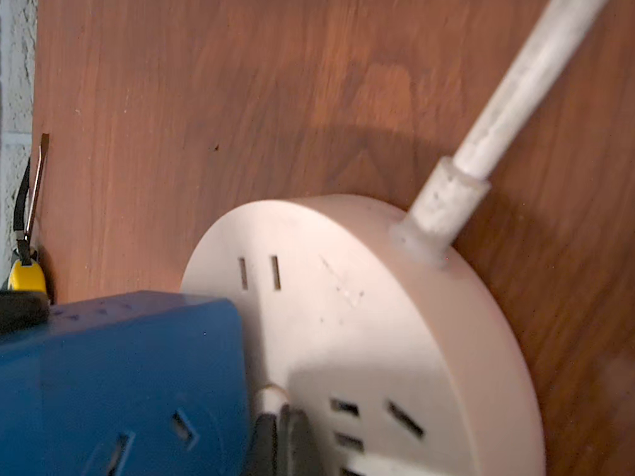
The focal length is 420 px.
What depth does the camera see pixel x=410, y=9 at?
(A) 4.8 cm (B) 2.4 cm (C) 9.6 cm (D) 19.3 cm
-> C
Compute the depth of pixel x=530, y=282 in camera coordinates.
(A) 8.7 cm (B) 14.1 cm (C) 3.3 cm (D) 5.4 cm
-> A
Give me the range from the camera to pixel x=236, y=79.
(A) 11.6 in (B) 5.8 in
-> B
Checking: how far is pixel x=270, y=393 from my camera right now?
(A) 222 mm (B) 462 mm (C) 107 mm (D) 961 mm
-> C
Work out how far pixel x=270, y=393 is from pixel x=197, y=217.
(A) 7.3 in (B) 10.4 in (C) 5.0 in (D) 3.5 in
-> D
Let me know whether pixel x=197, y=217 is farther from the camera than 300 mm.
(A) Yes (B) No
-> B
